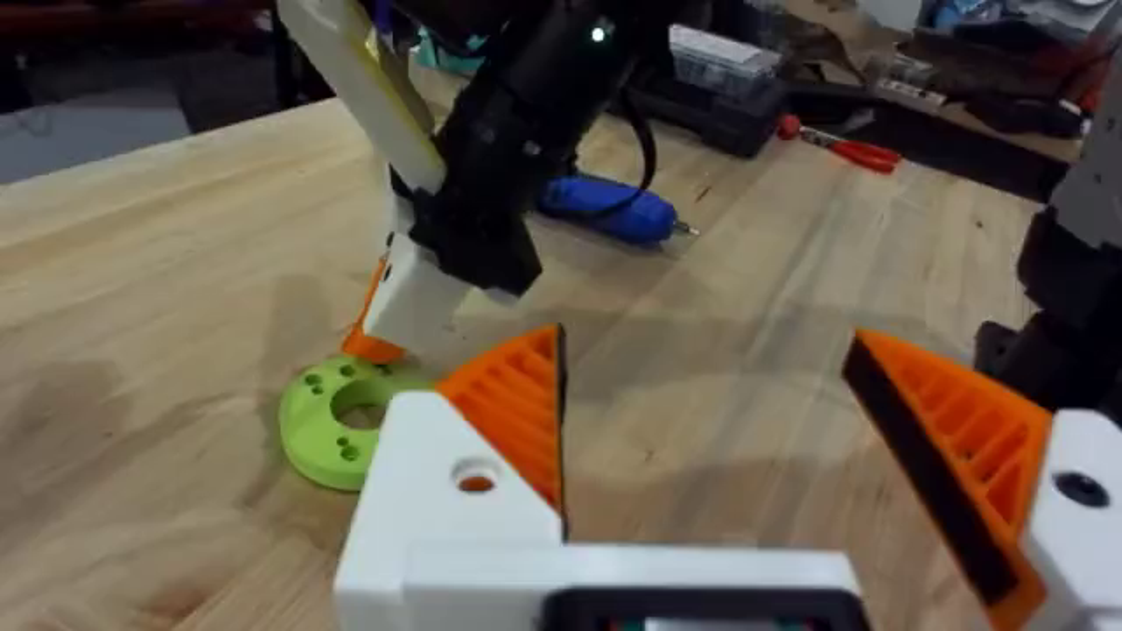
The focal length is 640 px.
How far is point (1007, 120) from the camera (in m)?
1.226
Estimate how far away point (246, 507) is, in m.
0.311
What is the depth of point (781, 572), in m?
0.106
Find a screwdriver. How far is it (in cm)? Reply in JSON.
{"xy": [579, 195], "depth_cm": 56.2}
